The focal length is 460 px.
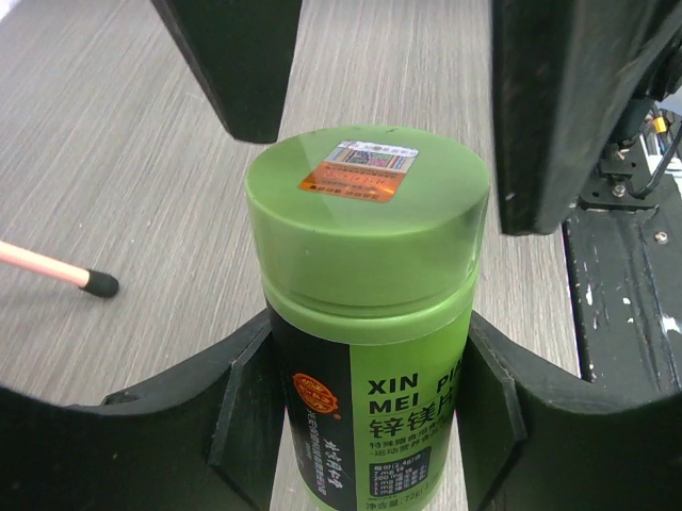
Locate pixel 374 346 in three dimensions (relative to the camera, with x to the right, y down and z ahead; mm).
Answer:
(7, 18, 90)

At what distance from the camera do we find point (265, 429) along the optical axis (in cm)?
11.5

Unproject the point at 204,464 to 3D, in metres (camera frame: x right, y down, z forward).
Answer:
(-0.022, 0.034, 0.076)

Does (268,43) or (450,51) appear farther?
(450,51)

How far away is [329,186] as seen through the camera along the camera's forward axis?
89mm

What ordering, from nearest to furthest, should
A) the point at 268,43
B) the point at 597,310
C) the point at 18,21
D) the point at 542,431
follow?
the point at 542,431, the point at 268,43, the point at 597,310, the point at 18,21

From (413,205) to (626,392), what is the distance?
0.315 m

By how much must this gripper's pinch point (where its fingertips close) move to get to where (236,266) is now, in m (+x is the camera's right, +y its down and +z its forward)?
(-0.097, -0.009, 0.252)

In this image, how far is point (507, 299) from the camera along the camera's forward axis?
1.180 ft

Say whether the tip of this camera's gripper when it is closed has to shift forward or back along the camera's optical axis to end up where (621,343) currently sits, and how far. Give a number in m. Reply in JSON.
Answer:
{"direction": "forward", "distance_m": 0.181}

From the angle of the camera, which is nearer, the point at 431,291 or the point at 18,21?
the point at 431,291

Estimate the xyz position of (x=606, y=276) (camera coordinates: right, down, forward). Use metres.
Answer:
(0.219, 0.017, 0.361)

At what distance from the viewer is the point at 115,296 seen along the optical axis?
396 mm

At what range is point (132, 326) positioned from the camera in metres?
0.378

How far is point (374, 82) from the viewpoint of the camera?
52.5cm

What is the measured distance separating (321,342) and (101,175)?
18.13 inches

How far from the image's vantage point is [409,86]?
0.516 meters

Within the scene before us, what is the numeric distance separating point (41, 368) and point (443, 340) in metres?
0.374

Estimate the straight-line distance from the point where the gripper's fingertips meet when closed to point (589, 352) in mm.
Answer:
258

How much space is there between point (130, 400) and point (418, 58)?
551mm

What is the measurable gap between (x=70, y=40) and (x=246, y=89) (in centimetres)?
64.6

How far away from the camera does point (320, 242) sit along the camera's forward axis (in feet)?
0.258

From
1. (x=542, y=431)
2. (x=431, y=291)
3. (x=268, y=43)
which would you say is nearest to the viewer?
(x=542, y=431)

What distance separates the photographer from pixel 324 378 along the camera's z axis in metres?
0.099

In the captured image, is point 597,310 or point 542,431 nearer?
point 542,431

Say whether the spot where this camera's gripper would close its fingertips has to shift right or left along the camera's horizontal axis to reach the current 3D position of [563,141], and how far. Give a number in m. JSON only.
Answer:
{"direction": "right", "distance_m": 0.020}
